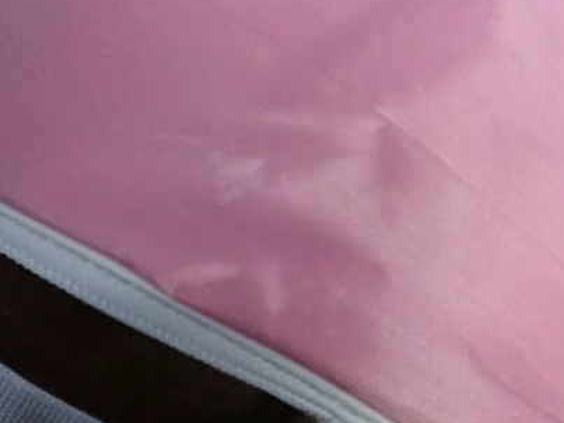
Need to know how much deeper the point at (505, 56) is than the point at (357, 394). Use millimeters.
The gap is 38 mm.
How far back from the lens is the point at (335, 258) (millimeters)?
The camera is 102 mm from the point at (335, 258).
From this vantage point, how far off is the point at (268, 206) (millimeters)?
Approximately 99 mm.
